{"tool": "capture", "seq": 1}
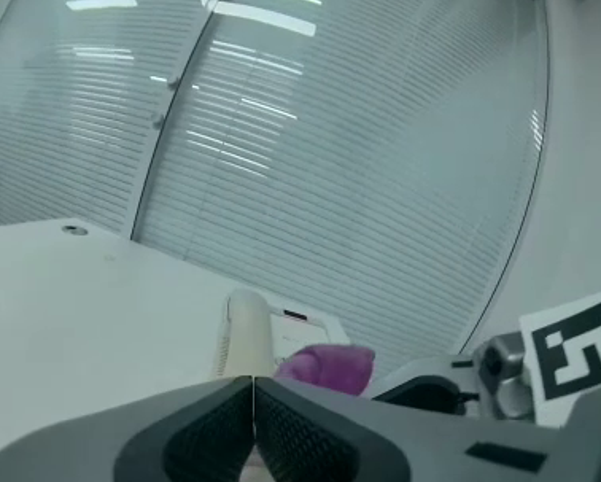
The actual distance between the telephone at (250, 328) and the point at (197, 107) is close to 0.58 meters.
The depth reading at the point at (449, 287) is 0.69 meters.
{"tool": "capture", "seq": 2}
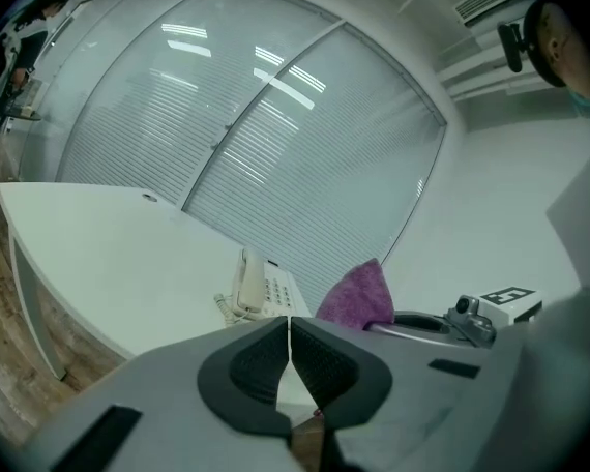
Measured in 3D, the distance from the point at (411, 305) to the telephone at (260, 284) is 1.01 meters.
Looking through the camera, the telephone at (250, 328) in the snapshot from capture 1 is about 0.25 meters away.
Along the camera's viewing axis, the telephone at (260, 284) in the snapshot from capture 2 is 0.32 meters out.
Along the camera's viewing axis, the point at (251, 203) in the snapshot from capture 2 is 0.70 meters out.
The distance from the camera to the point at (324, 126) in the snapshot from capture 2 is 0.69 meters.
